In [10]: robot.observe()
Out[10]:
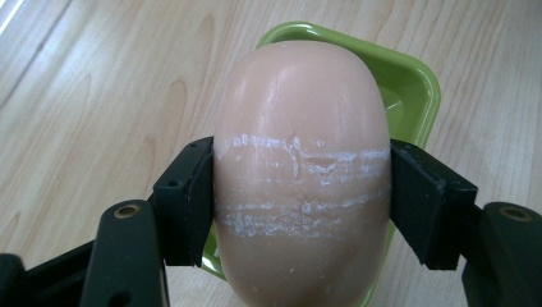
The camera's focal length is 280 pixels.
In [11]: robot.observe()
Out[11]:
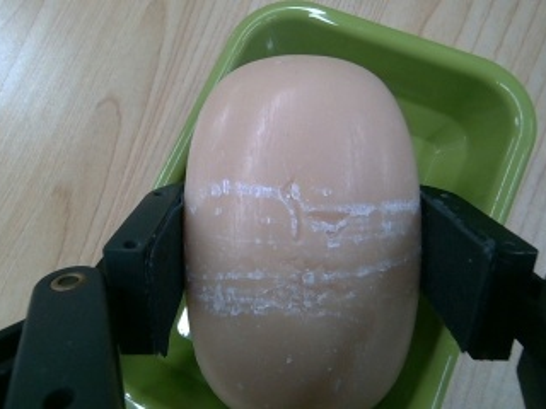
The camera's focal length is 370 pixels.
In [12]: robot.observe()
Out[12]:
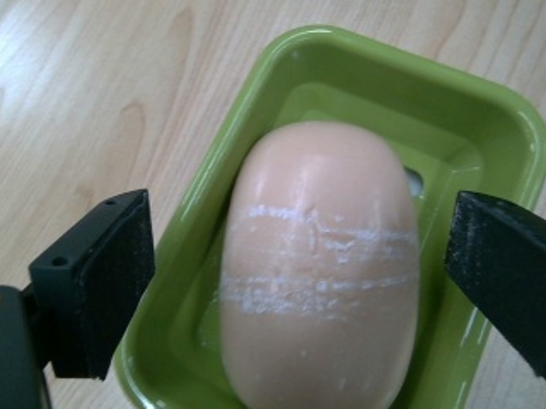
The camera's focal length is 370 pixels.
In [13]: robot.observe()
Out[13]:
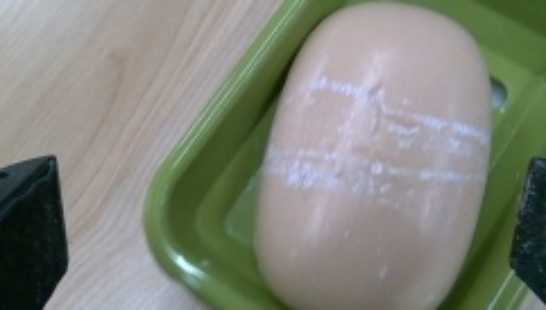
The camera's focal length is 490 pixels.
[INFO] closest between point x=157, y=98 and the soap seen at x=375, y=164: the soap seen at x=375, y=164
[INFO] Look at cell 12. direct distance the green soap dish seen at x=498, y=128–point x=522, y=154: 0.4 inches
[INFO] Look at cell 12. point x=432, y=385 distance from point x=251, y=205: 2.7 inches
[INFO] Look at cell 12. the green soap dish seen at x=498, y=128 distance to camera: 4.4 inches
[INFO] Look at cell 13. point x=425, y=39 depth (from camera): 5.2 inches
